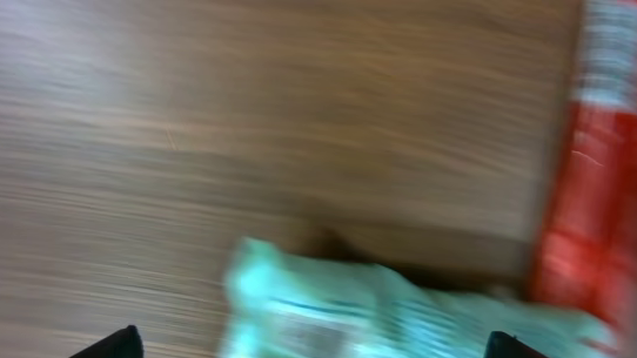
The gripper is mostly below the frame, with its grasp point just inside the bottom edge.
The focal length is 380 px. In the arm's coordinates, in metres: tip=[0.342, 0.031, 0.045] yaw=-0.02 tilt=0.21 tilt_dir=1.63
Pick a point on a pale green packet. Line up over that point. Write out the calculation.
Pale green packet: at (354, 346)
Spot straight below the gripper: (315, 274)
Gap right in the image ≈ 0.015 m
Gap up in the image ≈ -0.026 m
Image right, in the arm's axes = (cos(yaw), sin(yaw)) = (cos(-0.02), sin(-0.02)) = (1.000, -0.020)
Image up, in the arm's axes = (-sin(yaw), cos(yaw)) = (0.020, 1.000)
Move = gap right × image right + gap up × image up = 0.015 × (1.000, -0.020) + (-0.026) × (0.020, 1.000) = (0.014, -0.026) m
New position = tip + move = (0.342, 0.031) + (0.014, -0.026) = (0.356, 0.005) m
Length of the move = √(0.014² + (-0.026)²) = 0.030 m
Lined up already (within 0.02 m)? 0.030 ≥ 0.02, so no
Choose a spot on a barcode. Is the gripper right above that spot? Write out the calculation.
Barcode: at (617, 34)
Spot straight below the gripper: (315, 274)
Gap right in the image ≈ 0.100 m
Gap up in the image ≈ 0.085 m
Image right, in the arm's axes = (cos(yaw), sin(yaw)) = (cos(-0.02), sin(-0.02)) = (1.000, -0.020)
Image up, in the arm's axes = (-sin(yaw), cos(yaw)) = (0.020, 1.000)
Move = gap right × image right + gap up × image up = 0.100 × (1.000, -0.020) + 0.085 × (0.020, 1.000) = (0.102, 0.083) m
New position = tip + move = (0.342, 0.031) + (0.102, 0.083) = (0.444, 0.114) m
Length of the move = √(0.102² + 0.083²) = 0.132 m
Lined up (within 0.02 m)? 0.132 ≥ 0.02, so no
